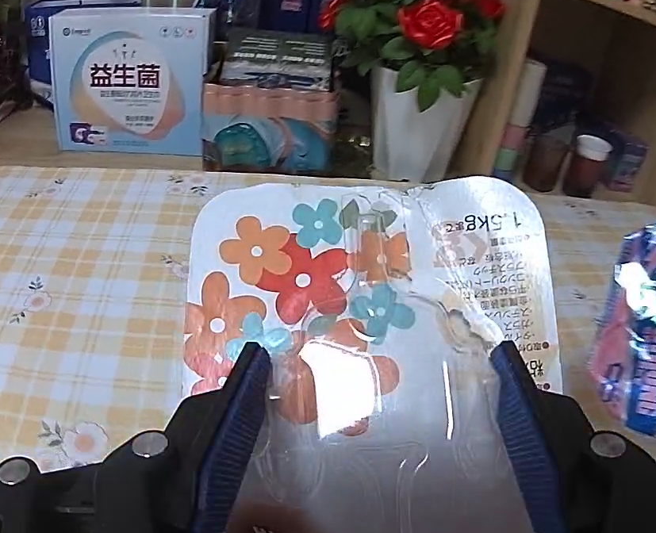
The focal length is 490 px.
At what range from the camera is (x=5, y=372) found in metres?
0.365

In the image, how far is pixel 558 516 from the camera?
65mm

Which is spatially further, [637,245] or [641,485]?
[637,245]

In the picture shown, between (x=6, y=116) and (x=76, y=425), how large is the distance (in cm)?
81.7

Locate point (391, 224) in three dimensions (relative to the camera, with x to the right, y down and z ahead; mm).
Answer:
(20, -13, 151)

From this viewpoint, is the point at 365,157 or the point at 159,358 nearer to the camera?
the point at 159,358

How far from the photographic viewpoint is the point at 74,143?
745 millimetres

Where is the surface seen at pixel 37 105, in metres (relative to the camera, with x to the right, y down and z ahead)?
(-0.637, -0.328, 0.879)

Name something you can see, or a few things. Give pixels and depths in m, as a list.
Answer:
- blister pack [371,299]: 0.137 m

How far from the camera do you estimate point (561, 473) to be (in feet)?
0.232

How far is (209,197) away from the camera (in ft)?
2.067

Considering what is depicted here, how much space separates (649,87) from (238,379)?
1.056m

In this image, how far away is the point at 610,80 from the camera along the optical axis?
0.934 m

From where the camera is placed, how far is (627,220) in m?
0.738

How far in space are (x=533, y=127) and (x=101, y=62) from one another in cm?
87.1

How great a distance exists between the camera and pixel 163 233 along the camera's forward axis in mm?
558

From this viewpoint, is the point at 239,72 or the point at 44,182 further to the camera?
the point at 239,72

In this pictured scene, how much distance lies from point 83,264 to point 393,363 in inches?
18.38
